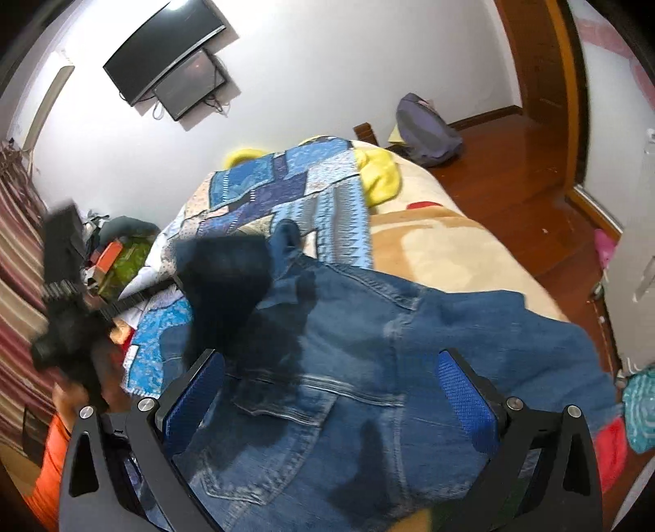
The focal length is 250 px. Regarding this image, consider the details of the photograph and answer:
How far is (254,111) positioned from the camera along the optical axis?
1216 mm

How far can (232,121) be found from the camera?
1226 millimetres

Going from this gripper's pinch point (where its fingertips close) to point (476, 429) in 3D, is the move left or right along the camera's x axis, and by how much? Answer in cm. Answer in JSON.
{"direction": "right", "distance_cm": 5.1}

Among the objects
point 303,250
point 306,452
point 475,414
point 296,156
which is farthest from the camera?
point 296,156

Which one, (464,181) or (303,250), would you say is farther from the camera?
(464,181)

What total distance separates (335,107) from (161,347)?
4.944 ft

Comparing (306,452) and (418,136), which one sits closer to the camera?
(306,452)

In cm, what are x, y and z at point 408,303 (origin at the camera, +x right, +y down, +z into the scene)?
(7.6, 2.6, 23.3)

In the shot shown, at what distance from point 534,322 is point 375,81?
1604mm

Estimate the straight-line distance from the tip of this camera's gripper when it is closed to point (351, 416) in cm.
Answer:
10.3

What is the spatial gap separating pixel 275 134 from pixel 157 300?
1210 millimetres

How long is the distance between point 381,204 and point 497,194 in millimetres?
913

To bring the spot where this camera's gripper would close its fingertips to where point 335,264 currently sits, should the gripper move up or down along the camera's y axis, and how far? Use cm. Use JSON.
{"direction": "up", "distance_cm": 5.0}

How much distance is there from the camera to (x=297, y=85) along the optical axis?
3.763ft

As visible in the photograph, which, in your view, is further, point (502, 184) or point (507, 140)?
point (507, 140)

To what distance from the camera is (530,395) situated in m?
0.128

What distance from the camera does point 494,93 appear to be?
1.211m

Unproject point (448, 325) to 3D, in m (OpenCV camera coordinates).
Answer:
(0.100, 0.042, 0.194)

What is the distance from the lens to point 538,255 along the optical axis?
0.710 m

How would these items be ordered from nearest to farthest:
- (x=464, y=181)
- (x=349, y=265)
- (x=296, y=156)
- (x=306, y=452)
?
(x=306, y=452), (x=349, y=265), (x=296, y=156), (x=464, y=181)

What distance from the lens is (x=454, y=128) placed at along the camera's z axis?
1.422m

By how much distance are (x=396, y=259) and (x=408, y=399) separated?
0.508 feet

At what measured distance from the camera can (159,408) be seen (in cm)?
6.2

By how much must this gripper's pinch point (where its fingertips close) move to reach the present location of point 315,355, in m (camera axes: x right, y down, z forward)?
(-0.017, 0.048, 0.129)

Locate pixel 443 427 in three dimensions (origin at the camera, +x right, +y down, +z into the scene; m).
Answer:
(0.085, 0.113, 0.149)

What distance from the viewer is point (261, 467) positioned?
0.165 m

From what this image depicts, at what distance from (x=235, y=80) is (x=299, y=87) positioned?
386mm
